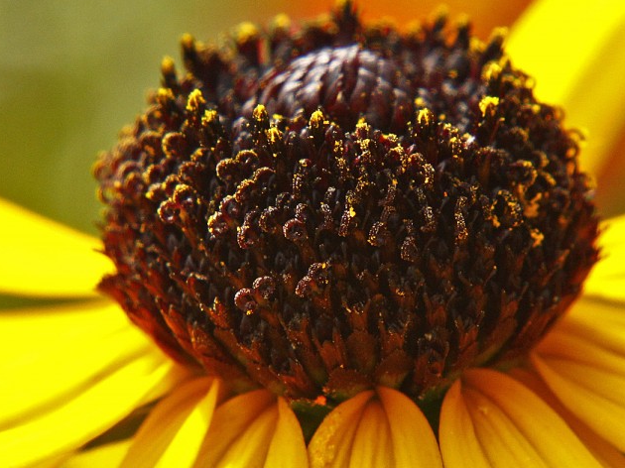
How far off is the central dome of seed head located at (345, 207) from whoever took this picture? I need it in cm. 6.8 centimeters.
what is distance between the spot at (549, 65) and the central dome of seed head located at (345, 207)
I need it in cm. 2.2 centimeters.
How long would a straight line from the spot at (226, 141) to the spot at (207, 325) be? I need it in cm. 0.7 centimeters.
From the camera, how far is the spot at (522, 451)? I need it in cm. 6.6 centimeters.
